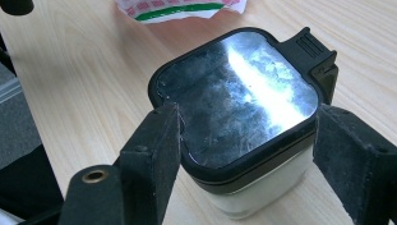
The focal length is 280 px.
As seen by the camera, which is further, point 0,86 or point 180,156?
point 0,86

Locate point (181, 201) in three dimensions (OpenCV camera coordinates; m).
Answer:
(-0.011, 0.063, 0.199)

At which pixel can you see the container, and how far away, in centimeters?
[242, 97], 13.0 centimeters

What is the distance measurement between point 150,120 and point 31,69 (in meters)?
0.28

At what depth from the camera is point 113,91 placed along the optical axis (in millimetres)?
269

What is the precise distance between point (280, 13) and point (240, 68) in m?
0.17

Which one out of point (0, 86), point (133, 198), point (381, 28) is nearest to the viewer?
point (133, 198)

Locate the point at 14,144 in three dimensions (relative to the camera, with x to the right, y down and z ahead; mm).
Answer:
(-684, 121, 1103)

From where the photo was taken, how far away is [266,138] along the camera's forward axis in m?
0.12

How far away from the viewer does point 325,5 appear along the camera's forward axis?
0.888 ft

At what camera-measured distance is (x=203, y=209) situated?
19.3 centimetres

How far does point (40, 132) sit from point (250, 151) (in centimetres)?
21.7

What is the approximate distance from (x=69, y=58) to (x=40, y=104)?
2.32 inches

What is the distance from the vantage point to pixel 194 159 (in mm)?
122

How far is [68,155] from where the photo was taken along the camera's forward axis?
9.51 inches

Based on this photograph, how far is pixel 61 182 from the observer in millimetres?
229

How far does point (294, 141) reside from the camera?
0.12 m

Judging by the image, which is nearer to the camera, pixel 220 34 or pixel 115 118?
pixel 115 118
